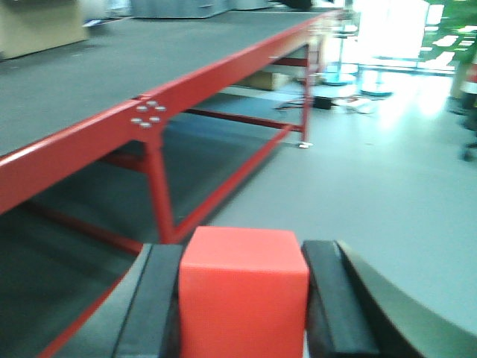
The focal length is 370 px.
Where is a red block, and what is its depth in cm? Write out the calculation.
Position in the image: (244, 276)
Edge pixels: (179, 292), (307, 292)
Span in the image = 307 − 179 = 128 px
Physical span ≈ 3.4 cm
Distance = focal length × physical span / span in the image = 370 × 3.4 / 128 = 9.8 cm
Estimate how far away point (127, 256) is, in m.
1.583
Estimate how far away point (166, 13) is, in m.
2.334
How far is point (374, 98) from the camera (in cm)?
301.7
